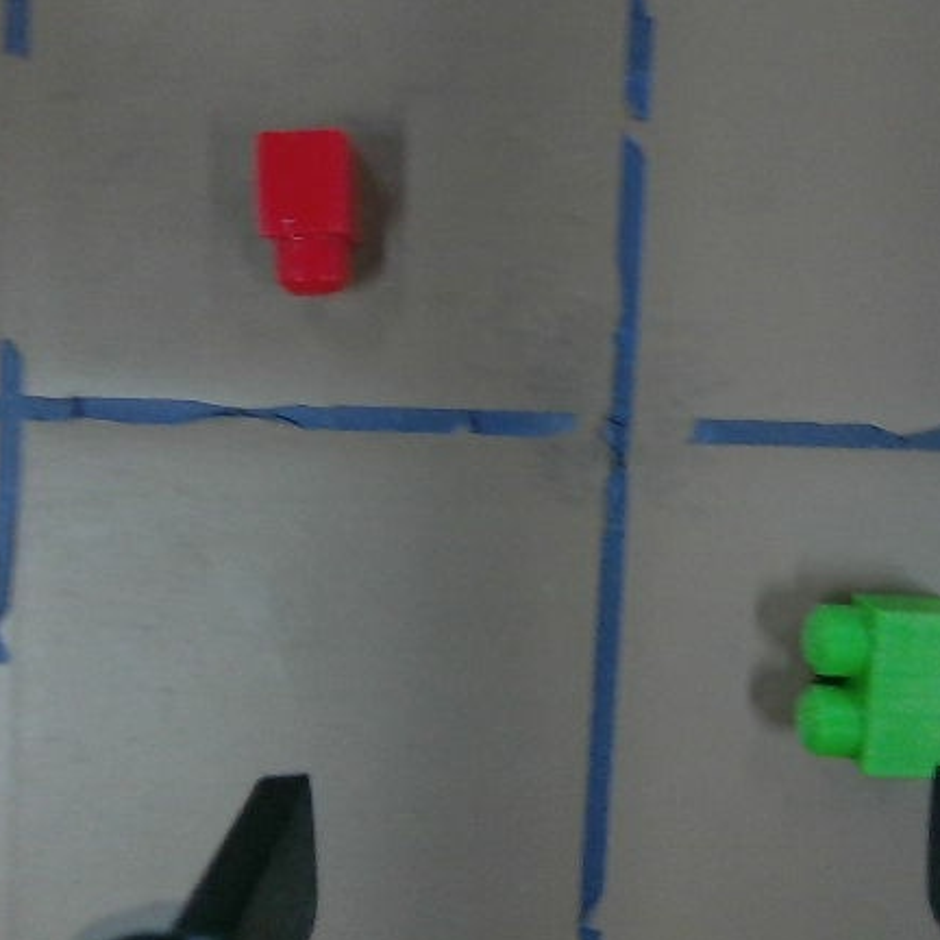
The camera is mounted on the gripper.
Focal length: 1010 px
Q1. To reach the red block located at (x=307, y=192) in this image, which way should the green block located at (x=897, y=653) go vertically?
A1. up

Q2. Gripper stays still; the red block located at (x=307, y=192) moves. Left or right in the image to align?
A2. right

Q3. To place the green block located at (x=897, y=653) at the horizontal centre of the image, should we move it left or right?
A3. left

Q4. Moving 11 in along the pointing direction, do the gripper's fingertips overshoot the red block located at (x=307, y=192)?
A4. Yes

